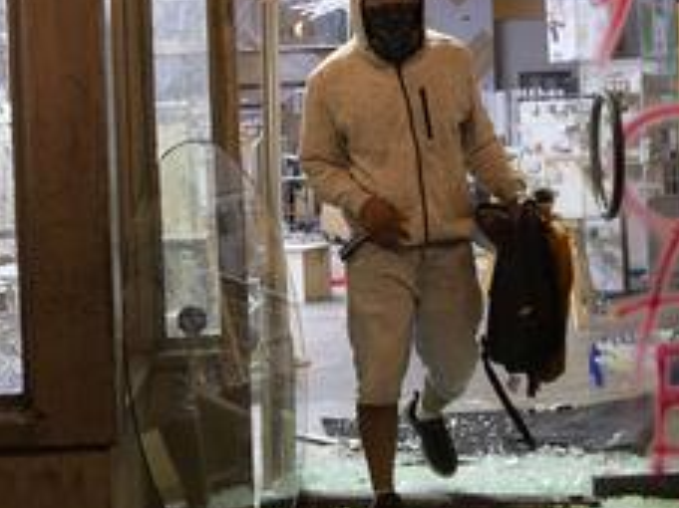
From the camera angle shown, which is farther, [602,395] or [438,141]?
[602,395]

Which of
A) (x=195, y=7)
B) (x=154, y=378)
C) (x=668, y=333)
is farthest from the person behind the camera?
(x=668, y=333)

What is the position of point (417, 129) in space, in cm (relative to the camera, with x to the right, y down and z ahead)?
(25, -40, 509)

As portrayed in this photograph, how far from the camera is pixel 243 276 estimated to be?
528cm

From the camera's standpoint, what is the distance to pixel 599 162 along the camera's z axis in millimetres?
7967

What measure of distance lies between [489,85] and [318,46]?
6.21 meters

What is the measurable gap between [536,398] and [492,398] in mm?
305

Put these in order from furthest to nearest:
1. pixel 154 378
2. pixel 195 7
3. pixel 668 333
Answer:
pixel 668 333
pixel 195 7
pixel 154 378

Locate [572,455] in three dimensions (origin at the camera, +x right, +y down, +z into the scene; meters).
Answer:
(0.94, 0.81, 6.28)

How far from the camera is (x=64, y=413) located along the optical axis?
402cm

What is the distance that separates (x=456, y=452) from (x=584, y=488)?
1.80ft

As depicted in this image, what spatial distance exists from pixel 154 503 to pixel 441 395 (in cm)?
107

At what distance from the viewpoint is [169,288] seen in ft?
16.9

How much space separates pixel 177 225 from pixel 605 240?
6.19 meters

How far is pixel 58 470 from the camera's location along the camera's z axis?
401cm

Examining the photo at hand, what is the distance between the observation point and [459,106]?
5.18 meters

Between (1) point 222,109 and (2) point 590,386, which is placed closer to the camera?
(1) point 222,109

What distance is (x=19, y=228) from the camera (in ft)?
13.3

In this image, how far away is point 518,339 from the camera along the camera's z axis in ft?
16.3

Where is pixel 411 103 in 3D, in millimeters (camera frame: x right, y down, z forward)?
(234, -492, 5090)

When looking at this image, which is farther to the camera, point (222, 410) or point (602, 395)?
point (602, 395)

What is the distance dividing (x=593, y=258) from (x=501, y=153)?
5.95 metres

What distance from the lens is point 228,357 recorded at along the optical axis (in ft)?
17.2
